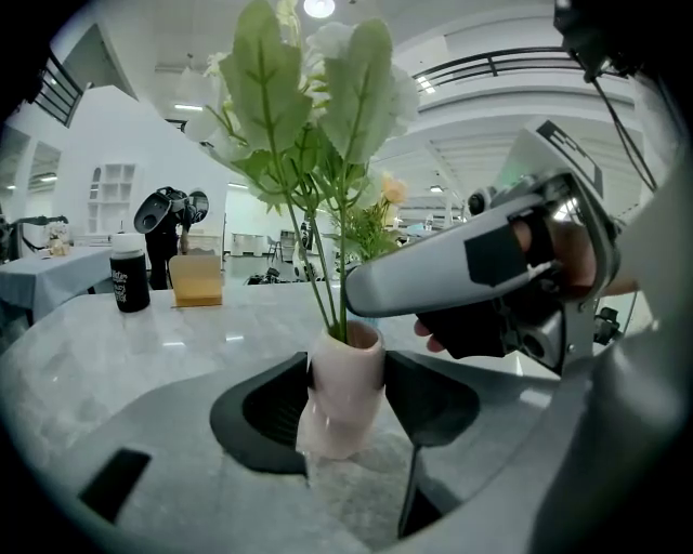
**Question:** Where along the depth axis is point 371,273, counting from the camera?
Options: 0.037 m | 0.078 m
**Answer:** 0.078 m

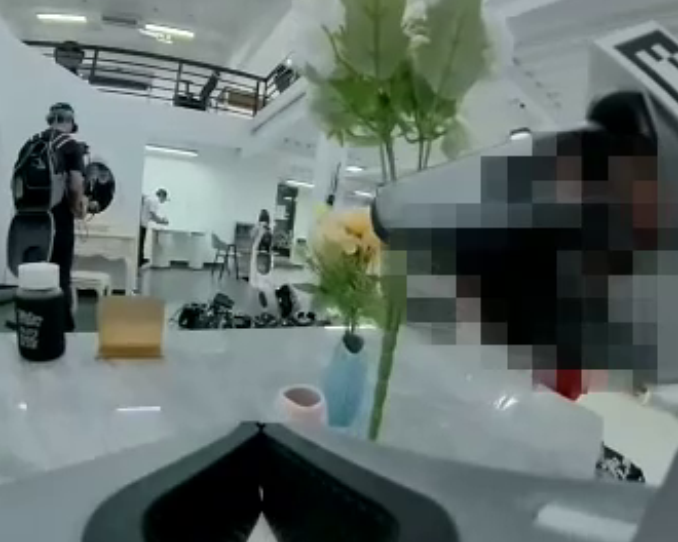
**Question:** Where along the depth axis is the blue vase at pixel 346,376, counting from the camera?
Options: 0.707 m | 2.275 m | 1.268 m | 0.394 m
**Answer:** 0.394 m

